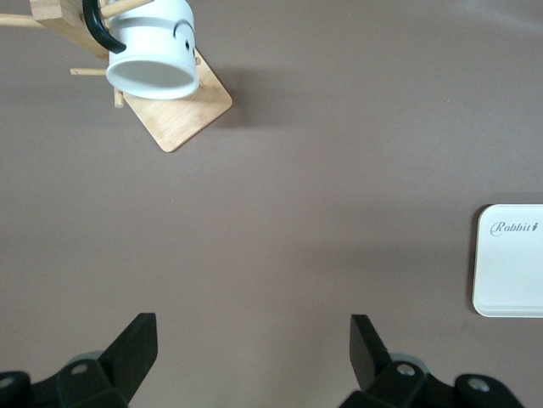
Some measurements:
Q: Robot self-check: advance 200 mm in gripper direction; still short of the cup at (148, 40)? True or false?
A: False
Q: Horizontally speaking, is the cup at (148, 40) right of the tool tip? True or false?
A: False
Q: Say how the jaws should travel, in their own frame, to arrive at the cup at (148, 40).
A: Left: 109 mm, up: 206 mm and forward: 161 mm
